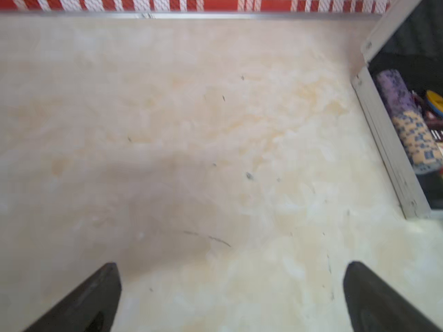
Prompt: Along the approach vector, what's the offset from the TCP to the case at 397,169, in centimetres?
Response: 17.4 centimetres

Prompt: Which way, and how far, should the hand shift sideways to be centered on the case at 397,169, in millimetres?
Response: 206 millimetres right

